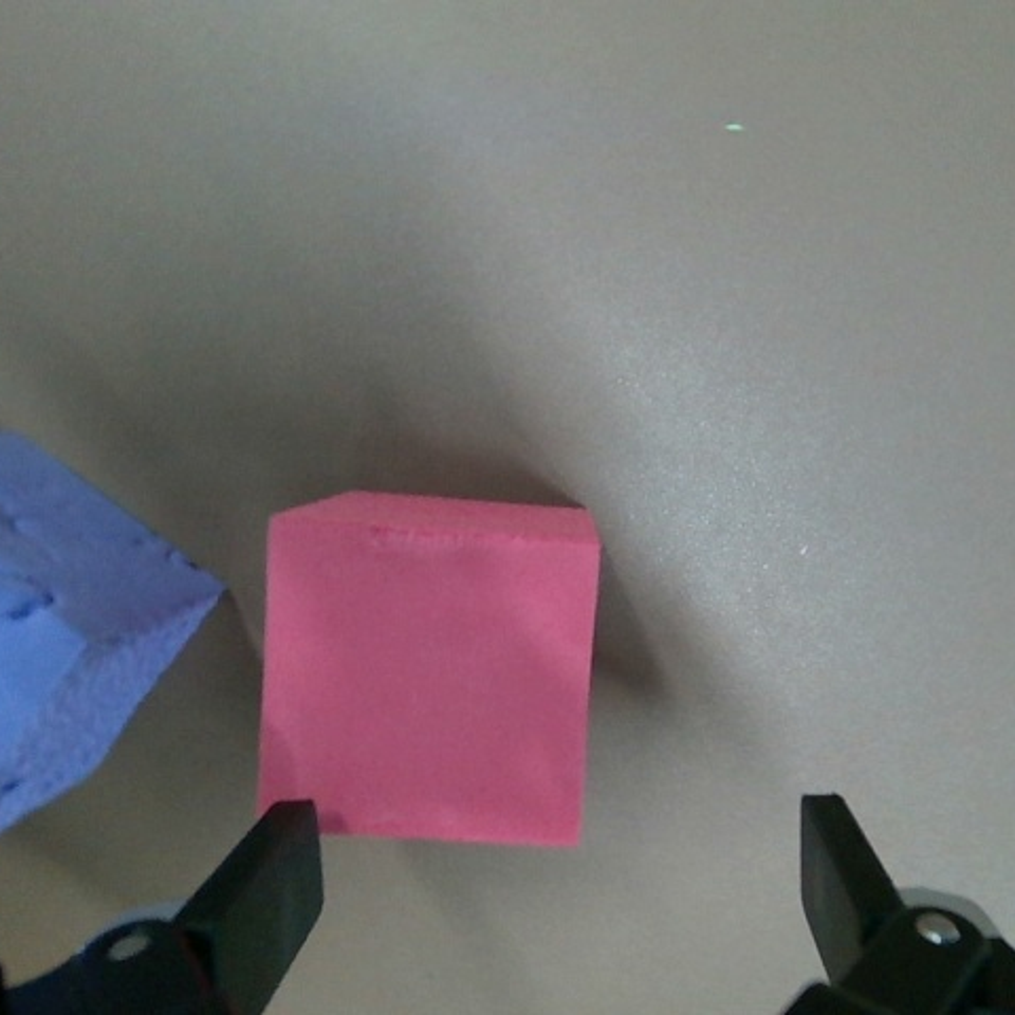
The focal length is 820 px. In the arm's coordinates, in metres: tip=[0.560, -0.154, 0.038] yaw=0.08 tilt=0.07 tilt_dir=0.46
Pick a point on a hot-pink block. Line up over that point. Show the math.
Hot-pink block: pixel (430, 635)
Going straight down, the gripper lands at: (561, 808)
Error right in the image ≈ -0.023 m
Error up in the image ≈ 0.038 m
Image right, in the arm's axes = (cos(yaw), sin(yaw)) = (cos(0.08), sin(0.08)) = (0.997, 0.080)
Image up, in the arm's axes = (-sin(yaw), cos(yaw)) = (-0.080, 0.997)
Move = error right · image right + error up · image up = -0.023 · (0.997, 0.080) + 0.038 · (-0.080, 0.997) = (-0.026, 0.036) m
Goal = tip + move = (0.560, -0.154) + (-0.026, 0.036) = (0.534, -0.118) m
Length of the move = √((-0.026)² + 0.036²) = 0.044 m
Lined up already (within 0.02 m)? 0.044 ≥ 0.02, so no
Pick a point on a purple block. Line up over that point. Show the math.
Purple block: pixel (68, 603)
Going straight down, the gripper lands at: (561, 808)
Error right in the image ≈ -0.091 m
Error up in the image ≈ 0.045 m
Image right, in the arm's axes = (cos(yaw), sin(yaw)) = (cos(0.08), sin(0.08)) = (0.997, 0.080)
Image up, in the arm's axes = (-sin(yaw), cos(yaw)) = (-0.080, 0.997)
Move = error right · image right + error up · image up = -0.091 · (0.997, 0.080) + 0.045 · (-0.080, 0.997) = (-0.094, 0.038) m
Goal = tip + move = (0.560, -0.154) + (-0.094, 0.038) = (0.466, -0.116) m
Length of the move = √((-0.094)² + 0.038²) = 0.101 m
Lined up already (within 0.02 m)? 0.101 ≥ 0.02, so no
